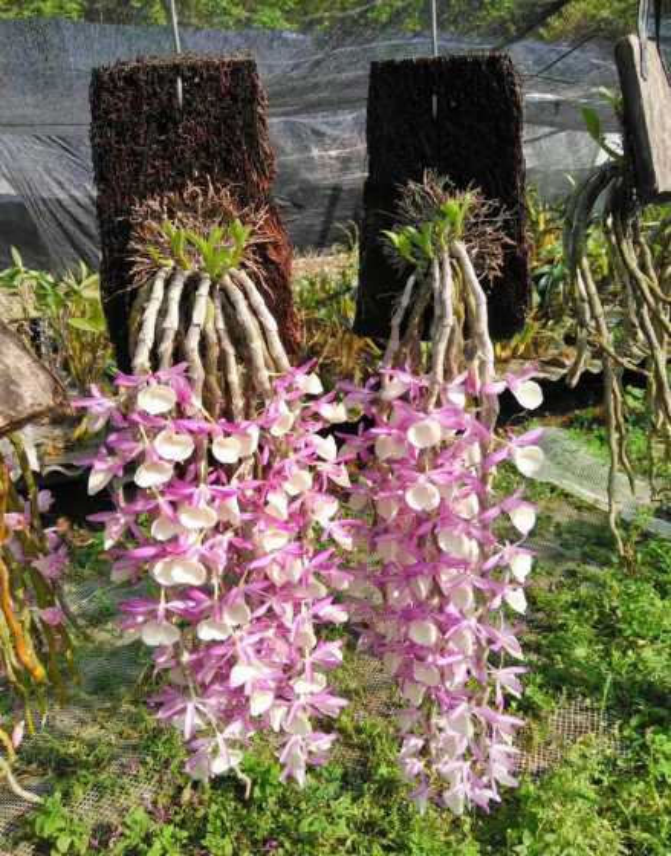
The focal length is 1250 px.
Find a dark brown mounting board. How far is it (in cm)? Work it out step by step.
Position in the image: (179, 159)
Opposite edges: (127, 367), (170, 58)
Size in pixels = sqrt((170 - 127)**2 + (367 - 58)**2) = 312 px
Real size ~ 25.0 cm
Distance = focal length * real size / size in pixels = 1250 * 25.0 / 312 = 100.2 cm
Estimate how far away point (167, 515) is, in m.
0.912
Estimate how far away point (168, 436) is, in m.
0.904
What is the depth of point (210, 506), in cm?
91.9
